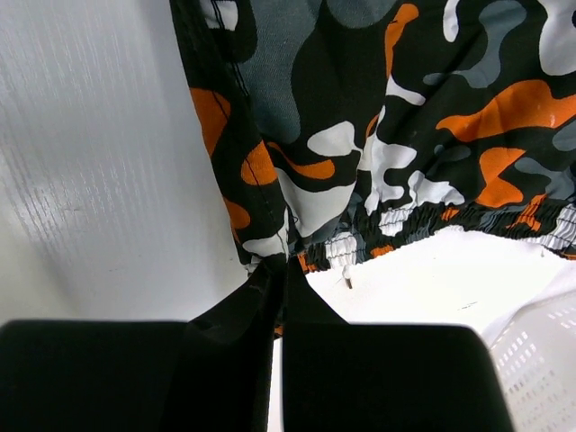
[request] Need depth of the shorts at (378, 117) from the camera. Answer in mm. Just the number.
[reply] 137
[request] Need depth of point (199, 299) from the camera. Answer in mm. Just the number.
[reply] 186
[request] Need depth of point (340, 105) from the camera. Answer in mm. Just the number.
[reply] 118
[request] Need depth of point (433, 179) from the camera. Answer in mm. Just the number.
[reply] 167
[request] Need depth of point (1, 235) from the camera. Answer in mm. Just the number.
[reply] 127
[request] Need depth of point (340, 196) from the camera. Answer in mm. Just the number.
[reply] 142
